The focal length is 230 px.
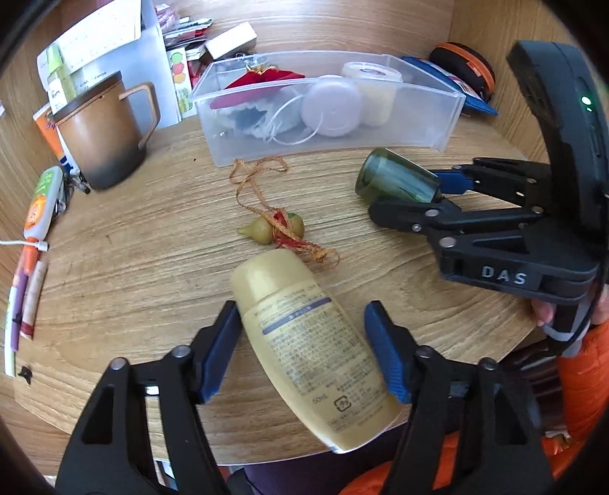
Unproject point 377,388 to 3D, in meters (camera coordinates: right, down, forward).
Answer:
(0.029, 0.058, 0.079)

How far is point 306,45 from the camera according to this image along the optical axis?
311mm

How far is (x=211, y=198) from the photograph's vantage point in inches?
6.88

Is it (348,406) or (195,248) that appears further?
(195,248)

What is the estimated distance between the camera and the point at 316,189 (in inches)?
7.09

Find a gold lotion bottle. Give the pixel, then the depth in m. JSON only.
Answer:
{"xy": [305, 350], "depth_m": 0.086}

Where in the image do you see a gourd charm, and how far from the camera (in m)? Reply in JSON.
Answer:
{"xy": [274, 229], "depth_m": 0.139}

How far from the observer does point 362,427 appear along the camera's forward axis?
2.73 inches

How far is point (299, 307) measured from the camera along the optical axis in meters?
0.096

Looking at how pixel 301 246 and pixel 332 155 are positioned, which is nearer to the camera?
pixel 301 246

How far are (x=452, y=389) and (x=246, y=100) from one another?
204 millimetres

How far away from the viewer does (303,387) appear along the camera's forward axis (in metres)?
0.079

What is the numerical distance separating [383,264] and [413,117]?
0.509 ft

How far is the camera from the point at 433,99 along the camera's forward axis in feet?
0.541

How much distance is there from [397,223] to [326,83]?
4.64 inches

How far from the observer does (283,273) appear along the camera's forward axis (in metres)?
0.107

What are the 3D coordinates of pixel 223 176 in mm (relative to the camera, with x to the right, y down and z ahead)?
(-71, -62, 190)

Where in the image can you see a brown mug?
(103, 133)

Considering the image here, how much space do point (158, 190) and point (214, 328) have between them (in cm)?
16.2

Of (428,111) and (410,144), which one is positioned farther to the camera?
(410,144)
